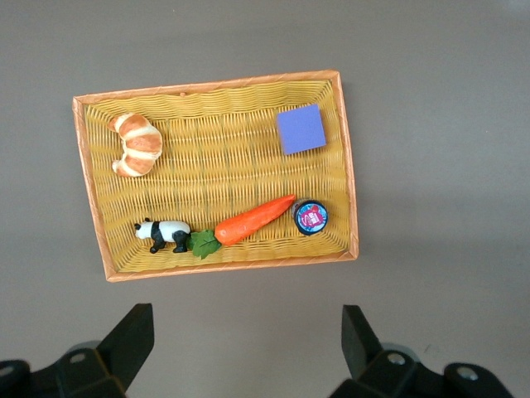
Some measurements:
> If the two vertical halves of the frame changed places, would the croissant be found to the left of the centre line?
No.
> Which edge of the image, right or left, should be trimmed inward to remove the croissant while keeping the carrot?
Left.
> In a coordinate system for this image where y increases upward, would the croissant get a higher y value than the carrot?
Yes.
